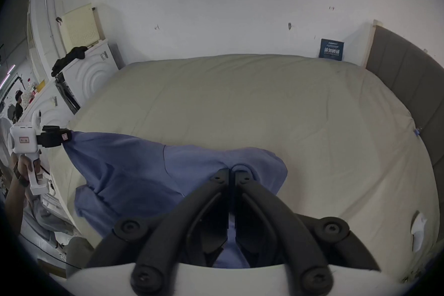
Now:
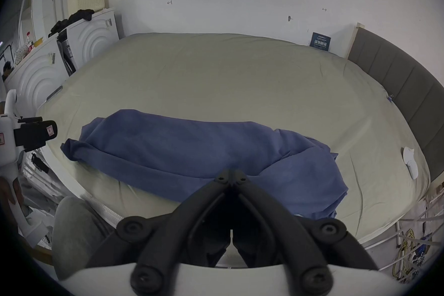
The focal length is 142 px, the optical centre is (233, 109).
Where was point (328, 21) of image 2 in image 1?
[338, 22]
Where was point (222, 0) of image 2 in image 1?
[208, 18]
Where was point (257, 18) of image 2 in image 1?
[252, 32]
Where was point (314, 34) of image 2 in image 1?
[323, 41]
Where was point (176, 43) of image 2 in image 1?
[161, 79]
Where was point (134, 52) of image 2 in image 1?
[122, 93]
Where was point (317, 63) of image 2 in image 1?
[325, 89]
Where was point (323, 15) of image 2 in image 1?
[330, 16]
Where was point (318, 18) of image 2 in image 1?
[326, 21]
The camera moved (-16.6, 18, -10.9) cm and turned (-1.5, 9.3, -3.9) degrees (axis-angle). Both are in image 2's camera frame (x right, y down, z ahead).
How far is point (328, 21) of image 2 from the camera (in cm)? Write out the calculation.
In image 1: (338, 22)
Lens distortion: too large to triangulate
Depth ≈ 83.9 cm
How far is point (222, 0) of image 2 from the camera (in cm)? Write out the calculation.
In image 1: (208, 18)
Lens distortion: too large to triangulate
Depth ≈ 88.1 cm
